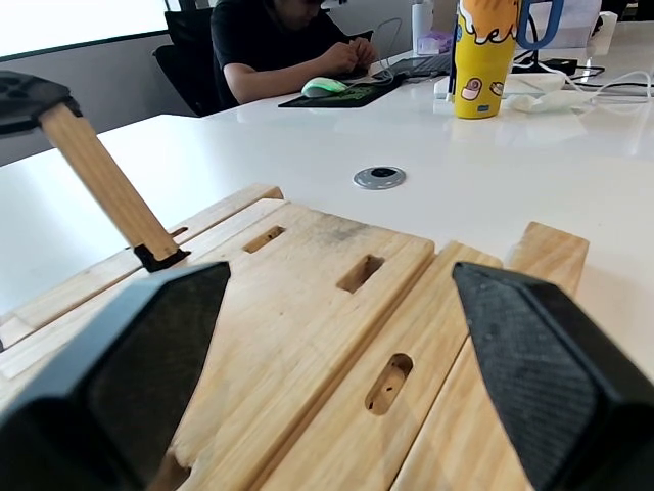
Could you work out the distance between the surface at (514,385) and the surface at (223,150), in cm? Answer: 54.6 cm
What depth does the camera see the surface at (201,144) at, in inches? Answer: 22.4 in
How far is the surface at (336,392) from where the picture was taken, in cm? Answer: 12.8 cm
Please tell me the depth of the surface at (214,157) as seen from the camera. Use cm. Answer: 50.0 cm
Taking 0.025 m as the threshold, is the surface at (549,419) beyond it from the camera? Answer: Yep
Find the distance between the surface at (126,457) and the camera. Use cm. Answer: 5.6 cm
